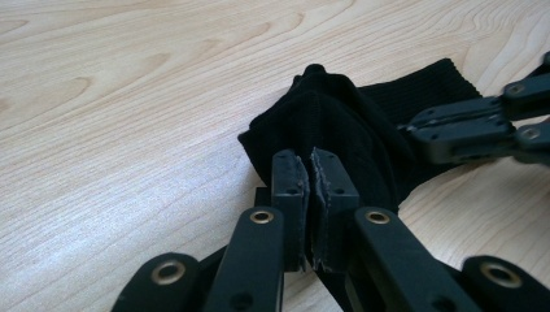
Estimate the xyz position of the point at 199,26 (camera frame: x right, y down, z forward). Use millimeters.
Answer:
(-57, -96, 209)

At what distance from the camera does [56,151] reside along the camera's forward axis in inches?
5.78

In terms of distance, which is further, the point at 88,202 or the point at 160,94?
the point at 160,94

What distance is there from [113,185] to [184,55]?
0.328 feet

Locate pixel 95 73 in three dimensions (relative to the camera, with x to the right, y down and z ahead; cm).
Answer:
(-11.2, -5.1, 17.4)

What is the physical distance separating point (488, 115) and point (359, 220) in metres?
0.109

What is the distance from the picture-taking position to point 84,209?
0.136 m

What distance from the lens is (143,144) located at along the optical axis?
157mm

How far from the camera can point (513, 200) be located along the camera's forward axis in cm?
18.2

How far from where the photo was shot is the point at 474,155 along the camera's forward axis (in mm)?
130

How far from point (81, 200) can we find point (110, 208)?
0.015 metres

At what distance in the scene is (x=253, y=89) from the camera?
0.189m

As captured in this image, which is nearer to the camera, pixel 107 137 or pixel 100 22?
pixel 107 137

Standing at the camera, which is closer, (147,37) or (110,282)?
(110,282)

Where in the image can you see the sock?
[337,122]

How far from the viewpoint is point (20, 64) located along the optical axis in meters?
0.168

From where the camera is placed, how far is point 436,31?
0.259 meters

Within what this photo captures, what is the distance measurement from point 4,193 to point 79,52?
96 millimetres
